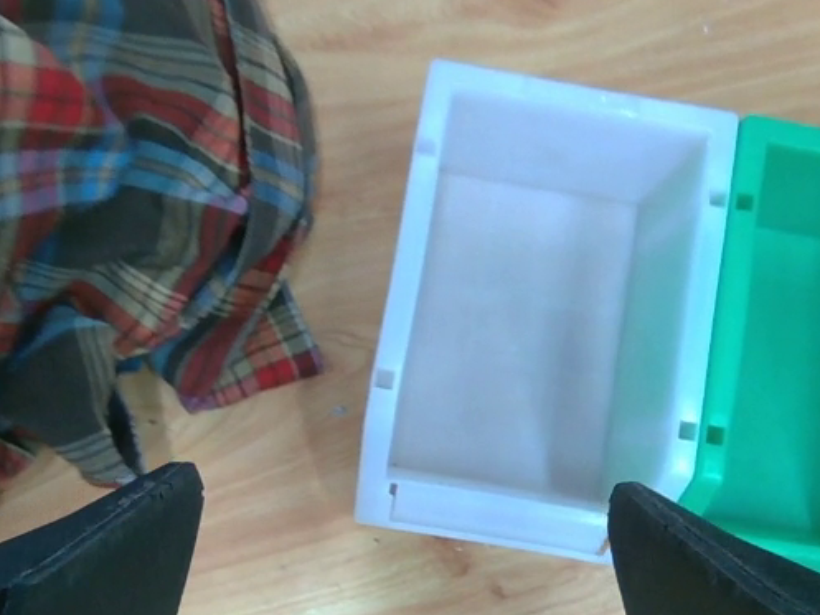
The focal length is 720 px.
> Before I go further, how long is the white bin located at x=535, y=389? A rough figure will do.
7 inches
> Width across the white bin located at x=535, y=389, please. A rough figure will do.
5 inches
> Figure out whether the white bin located at x=535, y=389 or the plaid cloth is nearer the camera.
The plaid cloth
